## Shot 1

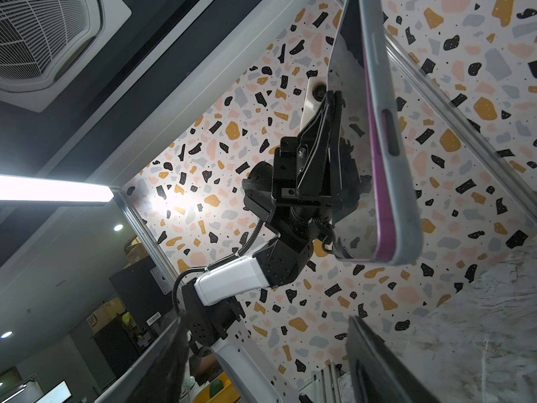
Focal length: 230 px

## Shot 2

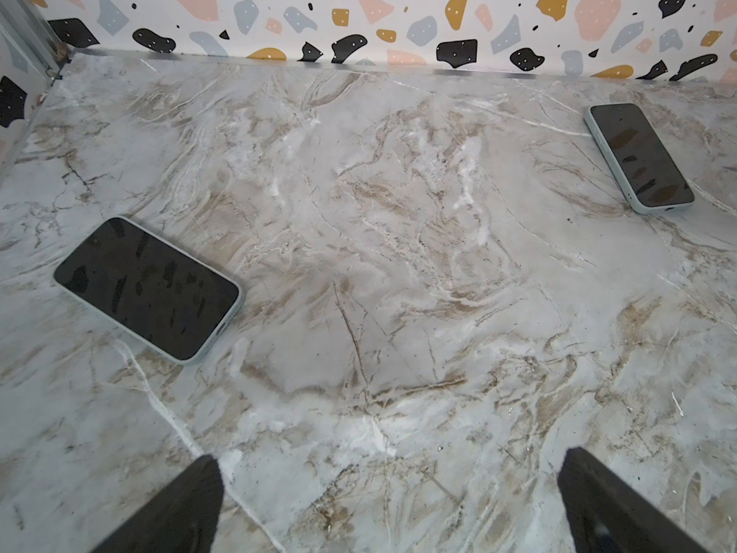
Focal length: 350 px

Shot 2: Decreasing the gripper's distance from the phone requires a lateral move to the left.
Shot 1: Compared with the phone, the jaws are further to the left in the image.
